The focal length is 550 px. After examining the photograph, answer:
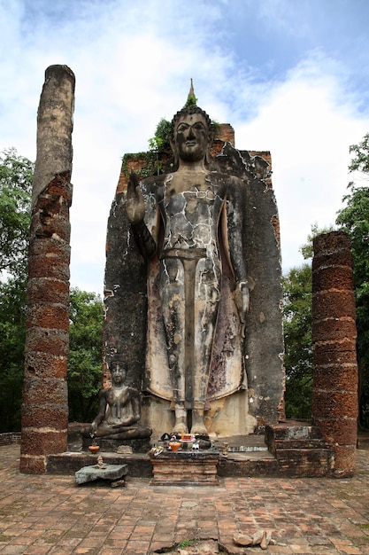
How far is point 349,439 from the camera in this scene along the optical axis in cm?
663

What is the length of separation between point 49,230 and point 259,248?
141 inches

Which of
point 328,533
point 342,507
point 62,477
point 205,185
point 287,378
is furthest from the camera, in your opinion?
point 287,378

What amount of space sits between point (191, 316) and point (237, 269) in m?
1.10

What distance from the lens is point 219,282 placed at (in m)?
8.14

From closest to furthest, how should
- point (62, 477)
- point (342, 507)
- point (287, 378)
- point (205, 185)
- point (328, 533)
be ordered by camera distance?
1. point (328, 533)
2. point (342, 507)
3. point (62, 477)
4. point (205, 185)
5. point (287, 378)

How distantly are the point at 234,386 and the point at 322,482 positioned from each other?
231 centimetres

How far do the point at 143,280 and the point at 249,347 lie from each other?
2025mm

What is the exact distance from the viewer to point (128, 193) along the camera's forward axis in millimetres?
7629

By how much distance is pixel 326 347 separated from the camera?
6.98 m

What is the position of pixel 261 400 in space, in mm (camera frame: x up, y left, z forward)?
(-1886, -1185, 8531)

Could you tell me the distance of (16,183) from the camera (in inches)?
512

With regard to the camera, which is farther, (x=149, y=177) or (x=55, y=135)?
(x=149, y=177)

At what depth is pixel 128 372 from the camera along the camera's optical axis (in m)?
8.78

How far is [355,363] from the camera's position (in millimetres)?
6973

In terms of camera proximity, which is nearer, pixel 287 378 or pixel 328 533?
pixel 328 533

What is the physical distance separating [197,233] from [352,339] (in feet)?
8.80

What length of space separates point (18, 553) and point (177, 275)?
15.5ft

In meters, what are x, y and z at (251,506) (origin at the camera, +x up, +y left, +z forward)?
(-2.09, -0.61, 5.06)

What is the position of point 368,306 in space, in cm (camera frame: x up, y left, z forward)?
(-59, -375, 1130)

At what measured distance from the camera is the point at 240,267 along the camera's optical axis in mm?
8484

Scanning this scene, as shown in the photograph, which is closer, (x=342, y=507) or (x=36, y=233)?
(x=342, y=507)

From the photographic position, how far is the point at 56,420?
683 centimetres
